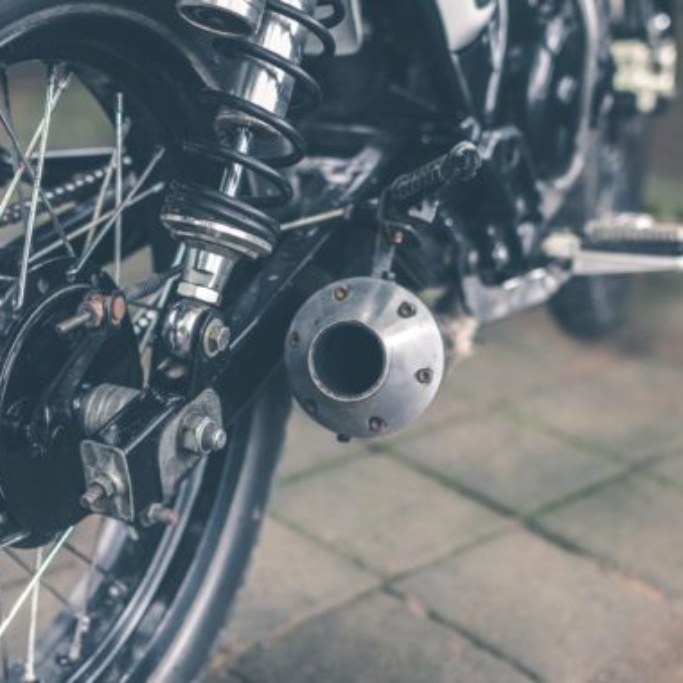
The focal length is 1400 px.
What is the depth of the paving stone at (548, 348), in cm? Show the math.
Edges: (468, 361), (608, 361)
Actual span ≈ 35.5 cm
Span in the image = 608 − 468 = 140 px
Depth = focal length × actual span ÷ span in the image = 1400 × 35.5 ÷ 140 = 355.0 cm
